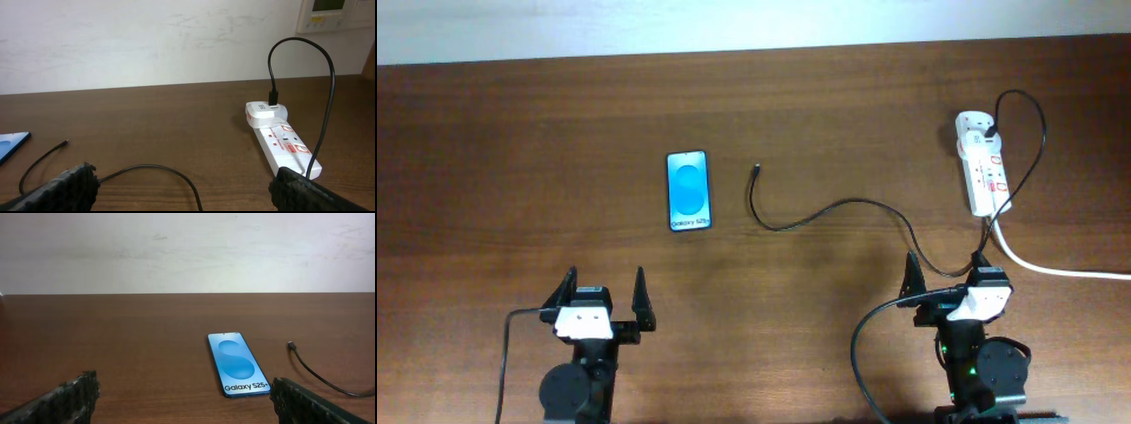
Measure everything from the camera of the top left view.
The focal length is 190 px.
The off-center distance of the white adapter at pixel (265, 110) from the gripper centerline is 14.4 centimeters right.
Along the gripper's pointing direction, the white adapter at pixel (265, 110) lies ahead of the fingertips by 24.3 centimeters.
